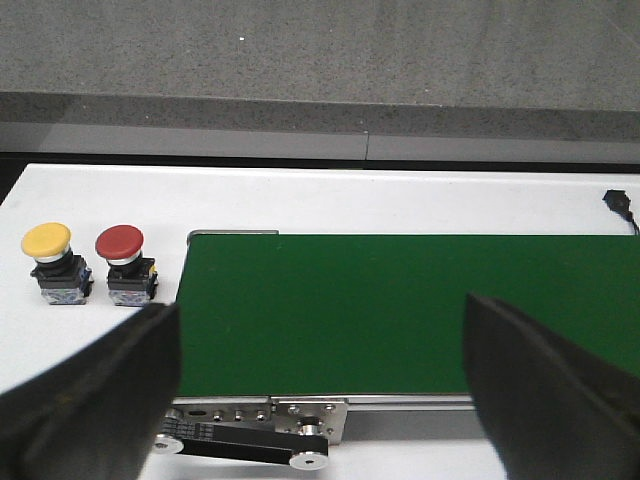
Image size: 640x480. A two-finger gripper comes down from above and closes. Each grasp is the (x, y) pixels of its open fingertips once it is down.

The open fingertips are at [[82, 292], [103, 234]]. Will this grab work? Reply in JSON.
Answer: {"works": false, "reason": "slips"}

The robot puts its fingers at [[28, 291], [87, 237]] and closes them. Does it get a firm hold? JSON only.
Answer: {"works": true}

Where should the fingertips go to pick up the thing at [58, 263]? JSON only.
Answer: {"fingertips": [[23, 259], [89, 263]]}

